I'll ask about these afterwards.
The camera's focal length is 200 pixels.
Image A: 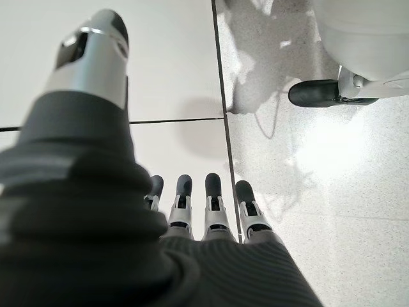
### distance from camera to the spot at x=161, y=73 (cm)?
32.8 cm.

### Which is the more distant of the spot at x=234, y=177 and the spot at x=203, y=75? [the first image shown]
The spot at x=234, y=177.

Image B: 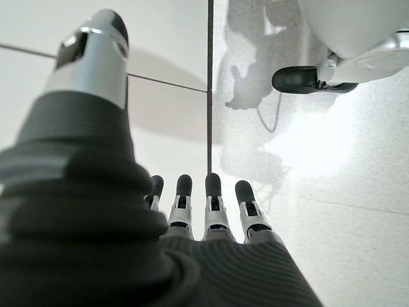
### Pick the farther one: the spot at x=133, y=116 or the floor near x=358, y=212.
The floor near x=358, y=212.

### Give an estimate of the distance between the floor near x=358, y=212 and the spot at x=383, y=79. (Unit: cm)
32.8 cm.

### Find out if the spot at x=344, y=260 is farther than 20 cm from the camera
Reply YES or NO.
YES.

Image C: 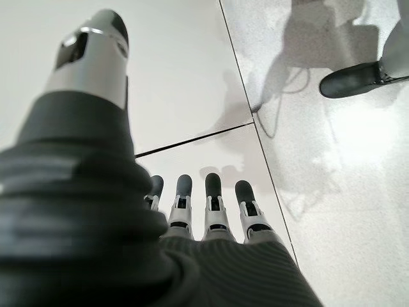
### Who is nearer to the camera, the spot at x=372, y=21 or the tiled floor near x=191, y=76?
The tiled floor near x=191, y=76.

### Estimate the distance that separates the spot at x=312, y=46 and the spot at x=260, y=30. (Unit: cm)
14.2 cm.

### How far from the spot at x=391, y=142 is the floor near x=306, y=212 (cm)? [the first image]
25.8 cm.

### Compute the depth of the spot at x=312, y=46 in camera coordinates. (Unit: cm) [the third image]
50.9 cm.

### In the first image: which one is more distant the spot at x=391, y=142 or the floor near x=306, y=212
The floor near x=306, y=212.

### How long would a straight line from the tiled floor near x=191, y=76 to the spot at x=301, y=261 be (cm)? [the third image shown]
63.7 cm.

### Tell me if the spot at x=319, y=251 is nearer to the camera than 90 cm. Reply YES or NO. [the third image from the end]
YES.

